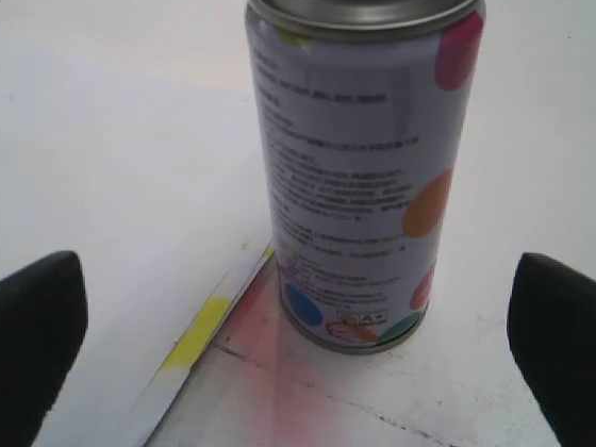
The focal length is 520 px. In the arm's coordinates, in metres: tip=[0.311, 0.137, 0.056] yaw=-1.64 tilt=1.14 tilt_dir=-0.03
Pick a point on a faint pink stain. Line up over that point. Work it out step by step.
Faint pink stain: pixel (301, 384)
Going straight down, the gripper lands at: (305, 436)
Offset right in the image ≈ -0.001 m
Offset up in the image ≈ 0.017 m
Image right, in the arm's axes = (cos(yaw), sin(yaw)) = (cos(-1.64), sin(-1.64)) = (-0.069, -0.998)
Image up, in the arm's axes = (-sin(yaw), cos(yaw)) = (0.998, -0.069)
Move = offset right × image right + offset up × image up = -0.001 × (-0.069, -0.998) + 0.017 × (0.998, -0.069) = (0.017, 0.000) m
New position = tip + move = (0.311, 0.137) + (0.017, 0.000) = (0.328, 0.137) m
Length of the move = √(0.017² + 0.000²) = 0.017 m
Lined up before moving (within 0.02 m)? 0.017 < 0.02, so yes
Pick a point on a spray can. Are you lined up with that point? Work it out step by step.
Spray can: pixel (360, 139)
Going straight down, the gripper lands at: (305, 436)
Offset right in the image ≈ 0.017 m
Offset up in the image ≈ 0.032 m
Image right, in the arm's axes = (cos(yaw), sin(yaw)) = (cos(-1.64), sin(-1.64)) = (-0.069, -0.998)
Image up, in the arm's axes = (-sin(yaw), cos(yaw)) = (0.998, -0.069)
Move = offset right × image right + offset up × image up = 0.017 × (-0.069, -0.998) + 0.032 × (0.998, -0.069) = (0.031, -0.019) m
New position = tip + move = (0.311, 0.137) + (0.031, -0.019) = (0.342, 0.118) m
Length of the move = √(0.031² + (-0.019)²) = 0.036 m
Lined up (within 0.02 m)? 0.036 ≥ 0.02, so no
